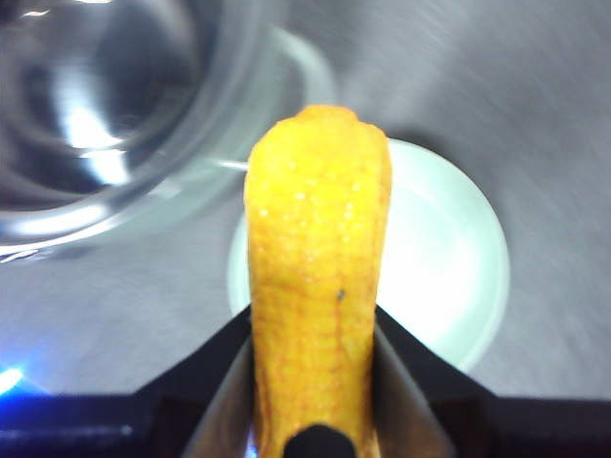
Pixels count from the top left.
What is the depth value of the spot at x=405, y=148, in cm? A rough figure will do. Depth: 32 centimeters.
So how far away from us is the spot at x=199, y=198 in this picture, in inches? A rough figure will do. Estimated at 13 inches.
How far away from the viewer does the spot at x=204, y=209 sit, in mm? Its depth is about 340 millimeters.
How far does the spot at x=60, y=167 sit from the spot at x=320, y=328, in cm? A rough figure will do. About 31 centimeters apart.
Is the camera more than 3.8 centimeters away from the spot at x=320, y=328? yes
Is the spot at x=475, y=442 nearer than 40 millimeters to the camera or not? no
